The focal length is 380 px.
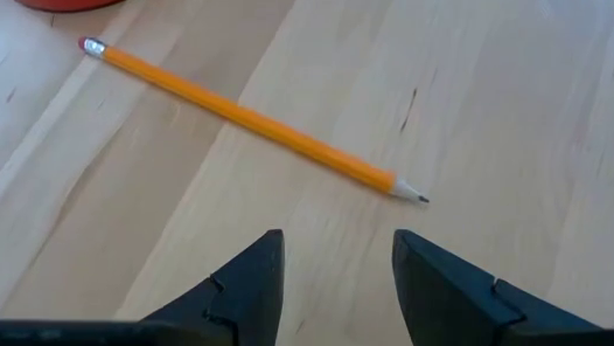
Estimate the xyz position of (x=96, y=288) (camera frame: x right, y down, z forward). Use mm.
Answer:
(-84, 46, 146)

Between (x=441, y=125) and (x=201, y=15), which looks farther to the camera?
(x=201, y=15)

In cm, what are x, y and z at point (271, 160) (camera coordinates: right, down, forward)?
(-1.5, -0.5, 16.3)

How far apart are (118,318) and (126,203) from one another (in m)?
0.05

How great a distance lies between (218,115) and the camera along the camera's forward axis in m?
0.18

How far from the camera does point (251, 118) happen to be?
16.7 cm

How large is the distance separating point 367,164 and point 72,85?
15.6 centimetres

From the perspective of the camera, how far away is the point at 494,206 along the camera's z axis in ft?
0.48

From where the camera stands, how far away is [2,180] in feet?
0.56

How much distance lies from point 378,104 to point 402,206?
0.05 metres

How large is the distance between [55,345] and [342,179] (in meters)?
0.13

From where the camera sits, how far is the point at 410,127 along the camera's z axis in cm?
16.3

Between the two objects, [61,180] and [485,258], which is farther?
[61,180]

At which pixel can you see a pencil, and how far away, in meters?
[253, 119], 0.167 meters

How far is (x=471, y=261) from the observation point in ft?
0.45

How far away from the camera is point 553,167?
150mm

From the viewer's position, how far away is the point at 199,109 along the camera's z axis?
178 mm
